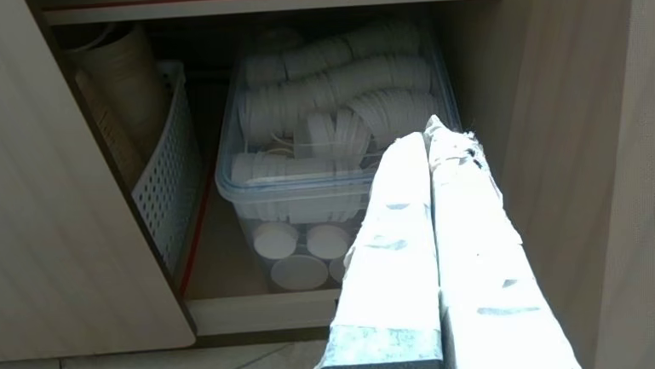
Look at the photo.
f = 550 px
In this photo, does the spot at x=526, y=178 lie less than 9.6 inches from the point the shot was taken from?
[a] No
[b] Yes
[a] No
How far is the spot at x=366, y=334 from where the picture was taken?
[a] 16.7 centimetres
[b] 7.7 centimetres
[b] 7.7 centimetres
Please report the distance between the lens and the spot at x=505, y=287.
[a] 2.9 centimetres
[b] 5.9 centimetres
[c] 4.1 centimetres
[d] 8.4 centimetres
[d] 8.4 centimetres
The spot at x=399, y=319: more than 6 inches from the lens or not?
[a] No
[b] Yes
[a] No
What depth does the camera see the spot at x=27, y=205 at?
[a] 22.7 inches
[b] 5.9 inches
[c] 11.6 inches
[a] 22.7 inches
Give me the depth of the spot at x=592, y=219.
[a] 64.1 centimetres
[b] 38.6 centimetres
[b] 38.6 centimetres
